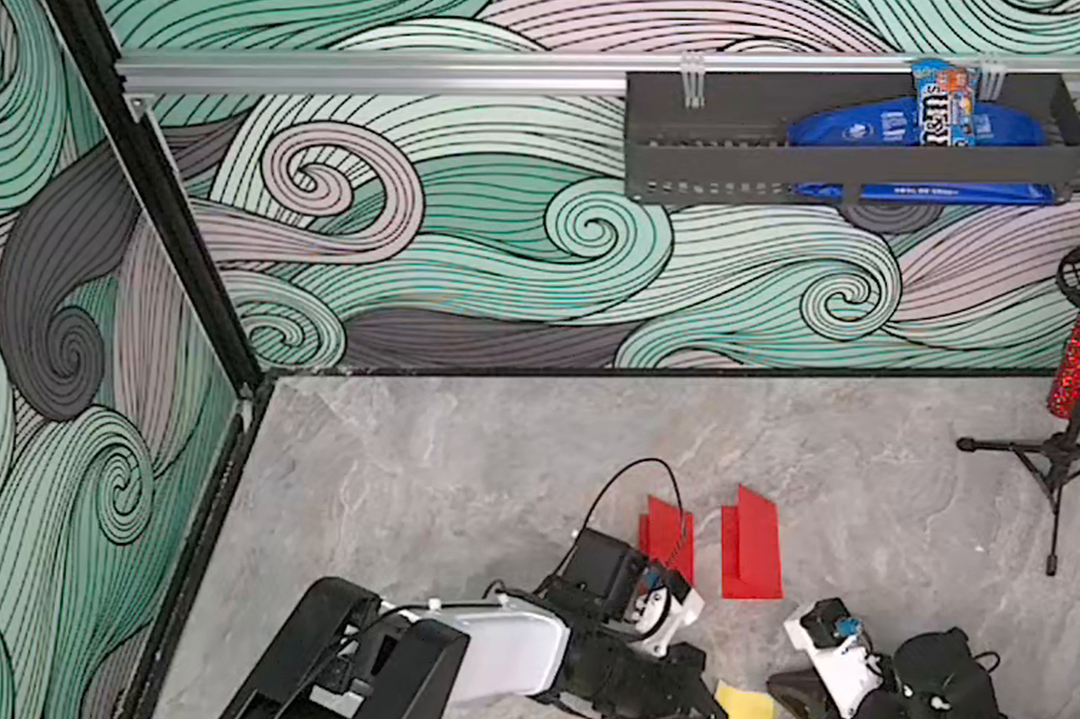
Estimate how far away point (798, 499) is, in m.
1.123
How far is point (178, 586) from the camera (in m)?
1.106
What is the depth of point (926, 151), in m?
0.906
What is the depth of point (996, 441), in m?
1.163
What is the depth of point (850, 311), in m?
1.217
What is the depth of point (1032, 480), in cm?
112.3
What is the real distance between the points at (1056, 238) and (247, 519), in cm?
92.1
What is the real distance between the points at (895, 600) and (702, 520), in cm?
21.7
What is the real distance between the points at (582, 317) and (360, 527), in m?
0.343
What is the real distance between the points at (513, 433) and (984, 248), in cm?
56.9
